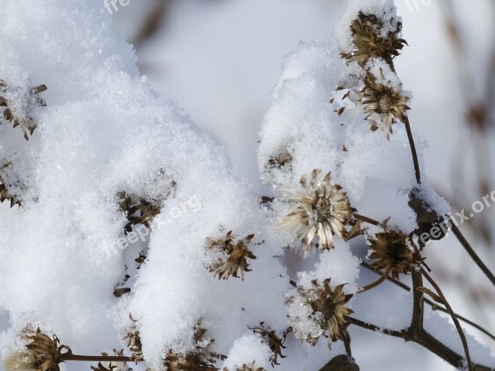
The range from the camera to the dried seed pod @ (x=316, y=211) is 11.1 cm.
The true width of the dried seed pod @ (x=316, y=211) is 1.1 cm.
